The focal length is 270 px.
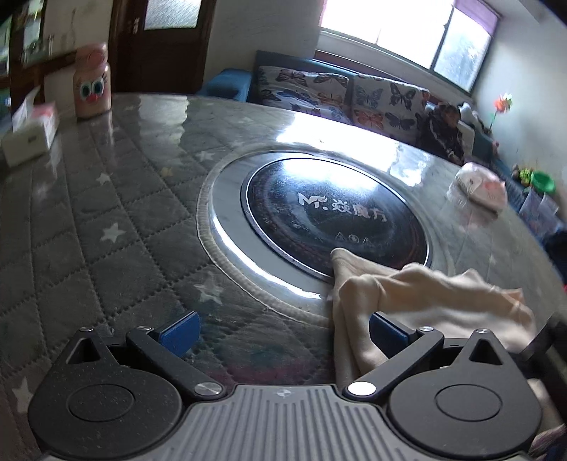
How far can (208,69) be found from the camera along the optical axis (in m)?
1.54

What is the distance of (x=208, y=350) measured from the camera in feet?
0.50

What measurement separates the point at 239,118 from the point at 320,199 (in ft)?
0.81

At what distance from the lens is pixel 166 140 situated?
12.77 inches

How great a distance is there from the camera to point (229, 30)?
1345mm

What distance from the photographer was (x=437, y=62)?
1997 millimetres

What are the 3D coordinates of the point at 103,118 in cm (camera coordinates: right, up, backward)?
(-33.2, 24.0, -35.3)

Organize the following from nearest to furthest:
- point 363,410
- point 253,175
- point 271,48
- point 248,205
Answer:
point 363,410 < point 248,205 < point 253,175 < point 271,48

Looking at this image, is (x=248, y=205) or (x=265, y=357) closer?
(x=265, y=357)

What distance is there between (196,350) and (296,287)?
0.299 feet

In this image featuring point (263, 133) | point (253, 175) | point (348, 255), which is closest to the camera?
point (348, 255)

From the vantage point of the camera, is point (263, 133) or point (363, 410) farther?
point (263, 133)

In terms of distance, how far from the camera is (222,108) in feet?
1.50

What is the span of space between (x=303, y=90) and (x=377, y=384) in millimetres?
1786

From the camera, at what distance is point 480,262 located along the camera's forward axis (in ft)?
0.97

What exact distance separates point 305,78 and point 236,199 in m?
1.61

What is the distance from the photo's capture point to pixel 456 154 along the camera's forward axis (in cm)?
155.9

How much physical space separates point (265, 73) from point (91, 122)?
144.6 cm

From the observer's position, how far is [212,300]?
0.18 metres

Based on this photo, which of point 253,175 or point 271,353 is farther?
point 253,175

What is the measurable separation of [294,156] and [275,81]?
143.7 cm

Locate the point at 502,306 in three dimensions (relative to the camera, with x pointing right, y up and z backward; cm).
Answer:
(24.0, -6.2, -21.0)

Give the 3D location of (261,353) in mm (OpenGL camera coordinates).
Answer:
(-15, -66, -159)
